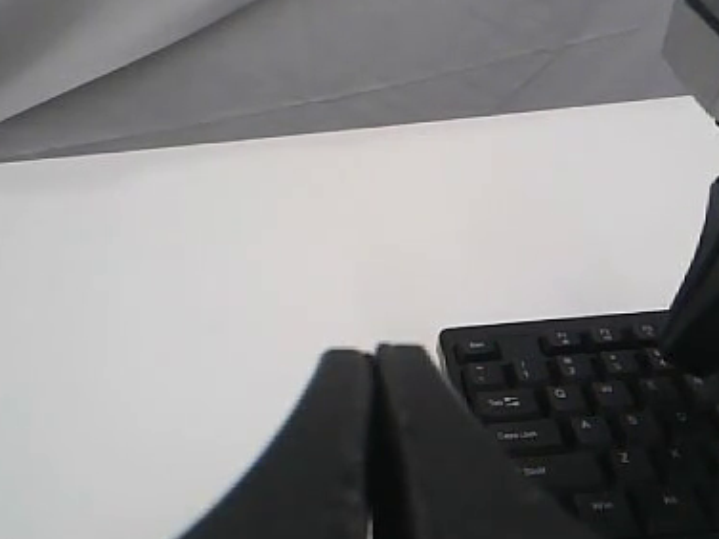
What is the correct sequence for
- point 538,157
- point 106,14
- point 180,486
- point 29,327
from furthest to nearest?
1. point 106,14
2. point 538,157
3. point 29,327
4. point 180,486

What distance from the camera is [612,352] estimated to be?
15.59 inches

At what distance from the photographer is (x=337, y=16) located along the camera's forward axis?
98.3 cm

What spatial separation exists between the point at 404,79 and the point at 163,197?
0.543 metres

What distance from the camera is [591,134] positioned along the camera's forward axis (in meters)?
0.608

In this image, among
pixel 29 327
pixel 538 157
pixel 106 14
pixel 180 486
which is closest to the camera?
pixel 180 486

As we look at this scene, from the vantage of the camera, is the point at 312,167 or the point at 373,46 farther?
the point at 373,46

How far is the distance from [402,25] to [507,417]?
71.1 centimetres

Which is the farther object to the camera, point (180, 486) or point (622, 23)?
point (622, 23)

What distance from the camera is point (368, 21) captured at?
99.1 centimetres

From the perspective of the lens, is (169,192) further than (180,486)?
Yes

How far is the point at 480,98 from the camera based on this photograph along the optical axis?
3.566ft

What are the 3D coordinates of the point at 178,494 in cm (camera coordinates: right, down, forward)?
(-7.1, 8.8, 37.8)

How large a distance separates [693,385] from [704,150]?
25.4 cm

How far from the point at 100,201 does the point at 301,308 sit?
0.542ft

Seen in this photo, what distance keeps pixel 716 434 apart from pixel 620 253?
6.36 inches

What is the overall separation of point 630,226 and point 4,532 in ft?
1.143

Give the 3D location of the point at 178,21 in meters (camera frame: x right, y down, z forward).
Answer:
(-0.184, -0.252, 0.944)

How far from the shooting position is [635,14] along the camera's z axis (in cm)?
105.6

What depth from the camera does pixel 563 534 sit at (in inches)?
2.99

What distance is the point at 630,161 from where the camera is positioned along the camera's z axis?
58.0 cm

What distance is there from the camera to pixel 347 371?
0.108 metres

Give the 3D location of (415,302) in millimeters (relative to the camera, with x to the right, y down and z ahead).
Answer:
(28, 17, 475)
